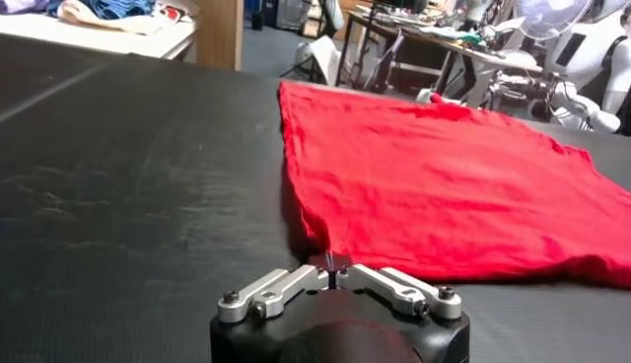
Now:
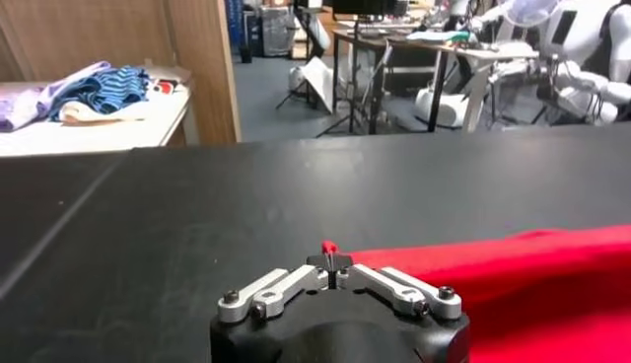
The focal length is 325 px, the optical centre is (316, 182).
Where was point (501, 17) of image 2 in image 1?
[514, 29]
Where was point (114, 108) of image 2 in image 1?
[116, 17]
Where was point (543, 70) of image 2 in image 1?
[543, 85]
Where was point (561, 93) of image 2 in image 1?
[554, 112]
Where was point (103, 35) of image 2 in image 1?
out of view
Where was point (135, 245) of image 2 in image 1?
[120, 123]
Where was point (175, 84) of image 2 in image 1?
[182, 13]
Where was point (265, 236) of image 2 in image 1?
[249, 142]
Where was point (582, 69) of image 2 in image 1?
[578, 93]
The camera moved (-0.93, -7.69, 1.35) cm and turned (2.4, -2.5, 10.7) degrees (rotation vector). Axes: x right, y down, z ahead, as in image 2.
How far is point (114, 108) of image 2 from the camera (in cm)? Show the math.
Match in image 1: (116, 17)
Lens distortion: small
Without the rotation = (116, 17) rotated by (-2.4, 2.5, -10.7) degrees = (114, 74)
Disparity in y = 74 − 108 = -34 px
Pixels from centre = 74 − 182 = -108 px
Depth = (focal length × move down − pixels from centre × move ahead) / disparity = (325 × (-7.69) − (-108) × 1.35) / (-34) = (-2499.25 − (-145.8)) / (-34) = -2353.45 / (-34) = 69.2 cm
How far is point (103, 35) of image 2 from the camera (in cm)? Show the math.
Match in image 1: out of view, so can't triangulate
Depth by eye ≈ 109.7 cm
